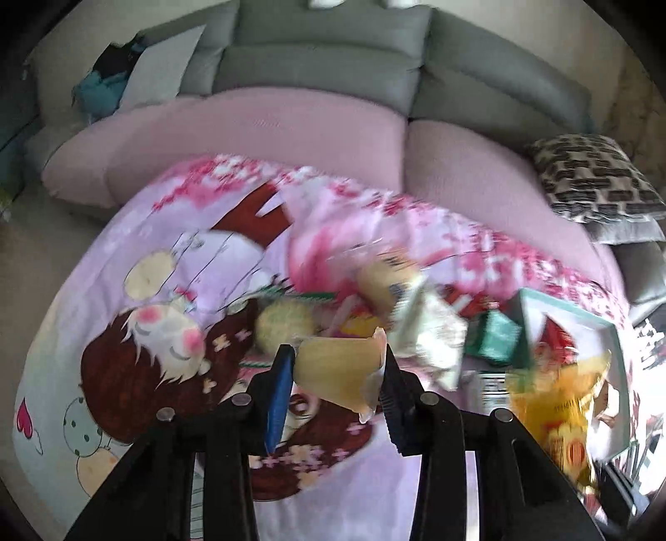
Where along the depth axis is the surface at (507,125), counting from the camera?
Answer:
About 60.0 cm
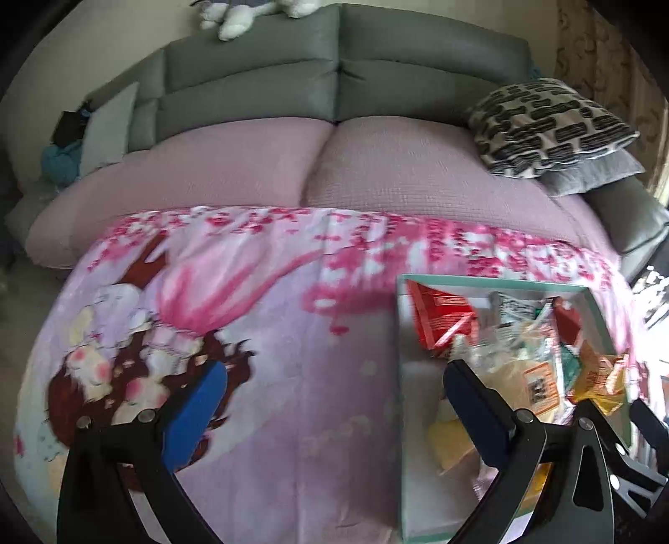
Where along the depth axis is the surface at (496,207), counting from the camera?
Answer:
About 35.7 cm
